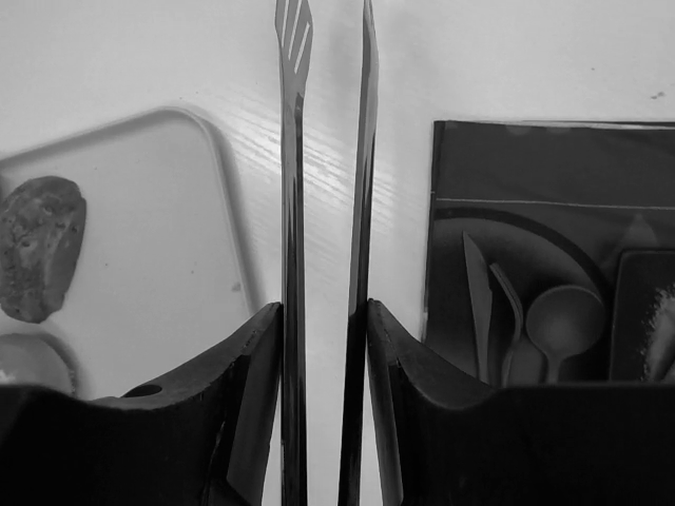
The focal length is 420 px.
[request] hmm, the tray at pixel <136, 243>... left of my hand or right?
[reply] Left for the tray at pixel <136, 243>.
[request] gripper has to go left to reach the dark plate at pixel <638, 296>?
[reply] No.
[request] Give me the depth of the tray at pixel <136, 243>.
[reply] Its depth is about 11.2 inches.
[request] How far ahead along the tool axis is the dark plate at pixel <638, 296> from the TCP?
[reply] Approx. 1.6 inches.
